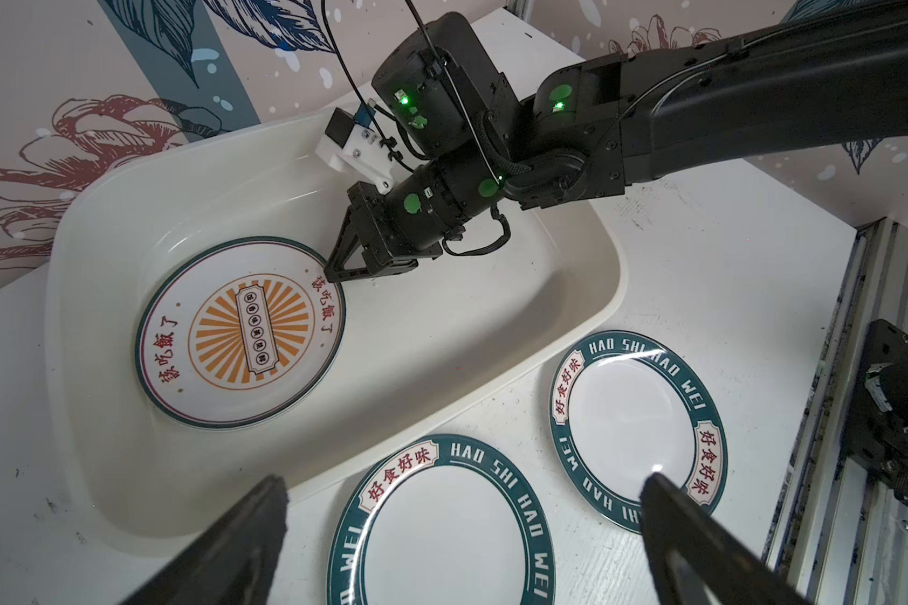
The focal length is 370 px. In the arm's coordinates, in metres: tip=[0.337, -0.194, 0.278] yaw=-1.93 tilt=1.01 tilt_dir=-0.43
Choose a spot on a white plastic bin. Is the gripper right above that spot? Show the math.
White plastic bin: pixel (452, 326)
Going straight down, the gripper lands at: (429, 510)
Offset right in the image ≈ 0.019 m
Offset up in the image ≈ 0.162 m
Image right, in the arm's axes = (cos(yaw), sin(yaw)) = (cos(-1.93), sin(-1.93)) = (-0.352, -0.936)
Image up, in the arm's axes = (-sin(yaw), cos(yaw)) = (0.936, -0.352)
Move = offset right × image right + offset up × image up = 0.019 × (-0.352, -0.936) + 0.162 × (0.936, -0.352) = (0.145, -0.075) m
New position = tip + move = (0.337, -0.194) + (0.145, -0.075) = (0.482, -0.269) m
Length of the move = √(0.145² + (-0.075)²) = 0.163 m
Lined up (within 0.02 m)? 0.163 ≥ 0.02, so no
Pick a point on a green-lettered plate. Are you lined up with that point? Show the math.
Green-lettered plate: pixel (439, 539)
Going straight down, the gripper lands at: (429, 510)
Offset right in the image ≈ 0.010 m
Offset up in the image ≈ -0.020 m
Image right, in the arm's axes = (cos(yaw), sin(yaw)) = (cos(-1.93), sin(-1.93)) = (-0.352, -0.936)
Image up, in the arm's axes = (-sin(yaw), cos(yaw)) = (0.936, -0.352)
Move = offset right × image right + offset up × image up = 0.010 × (-0.352, -0.936) + (-0.020) × (0.936, -0.352) = (-0.022, -0.002) m
New position = tip + move = (0.337, -0.194) + (-0.022, -0.002) = (0.315, -0.196) m
Length of the move = √((-0.022)² + (-0.002)²) = 0.022 m
Lined up (within 0.02 m)? 0.022 ≥ 0.02, so no
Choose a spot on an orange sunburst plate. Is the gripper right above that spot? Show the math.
Orange sunburst plate: pixel (239, 331)
Going straight down, the gripper lands at: (429, 510)
Offset right in the image ≈ -0.188 m
Offset up in the image ≈ 0.141 m
Image right, in the arm's axes = (cos(yaw), sin(yaw)) = (cos(-1.93), sin(-1.93)) = (-0.352, -0.936)
Image up, in the arm's axes = (-sin(yaw), cos(yaw)) = (0.936, -0.352)
Move = offset right × image right + offset up × image up = -0.188 × (-0.352, -0.936) + 0.141 × (0.936, -0.352) = (0.198, 0.126) m
New position = tip + move = (0.337, -0.194) + (0.198, 0.126) = (0.535, -0.068) m
Length of the move = √(0.198² + 0.126²) = 0.235 m
Lined up (within 0.02 m)? 0.235 ≥ 0.02, so no
